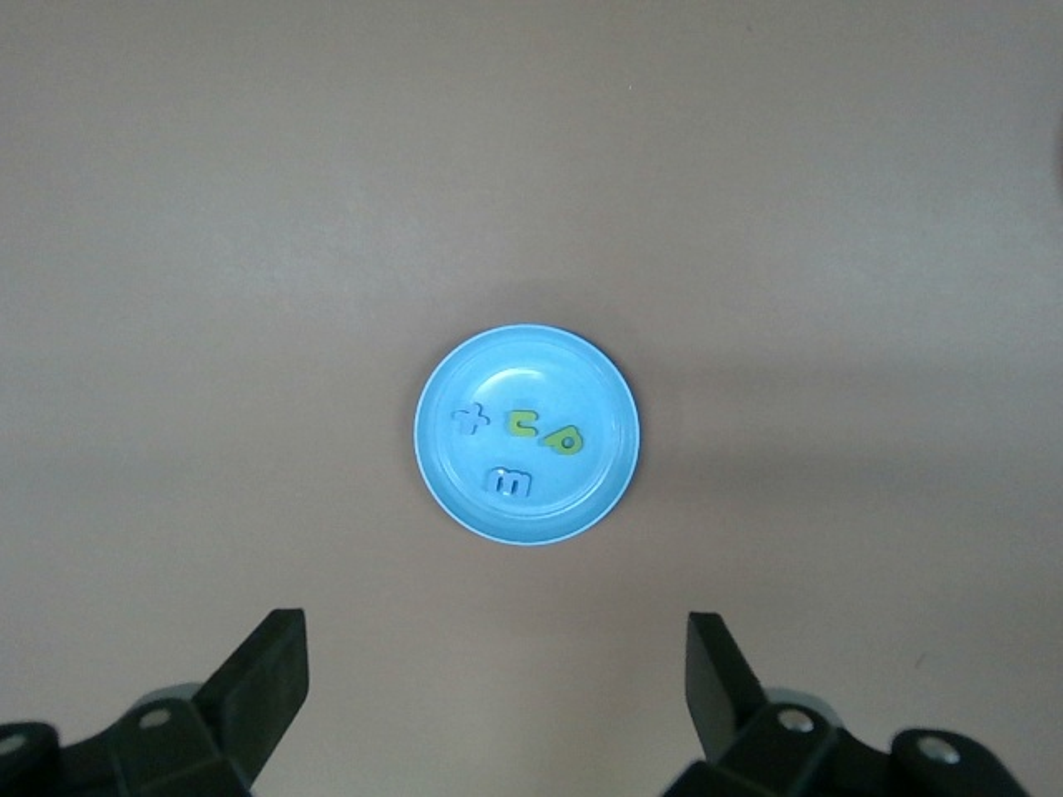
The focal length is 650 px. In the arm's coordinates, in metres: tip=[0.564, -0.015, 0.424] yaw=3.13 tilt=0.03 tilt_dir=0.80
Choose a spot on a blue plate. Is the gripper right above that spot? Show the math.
Blue plate: at (525, 424)
Going straight down, the gripper lands at: (537, 420)
Offset right in the picture ≈ -0.011 m
Offset up in the picture ≈ -0.003 m
Picture right, in the arm's axes = (cos(yaw), sin(yaw)) = (cos(3.13), sin(3.13)) = (-1.000, 0.012)
Picture up, in the arm's axes = (-sin(yaw), cos(yaw)) = (-0.012, -1.000)
Move = offset right × picture right + offset up × picture up = -0.011 × (-1.000, 0.012) + (-0.003) × (-0.012, -1.000) = (0.011, 0.003) m
New position = tip + move = (0.564, -0.015) + (0.011, 0.003) = (0.575, -0.012) m
Distance to move = √(0.011² + 0.003²) = 0.011 m
Lined up (within 0.02 m)? 0.011 < 0.02, so yes
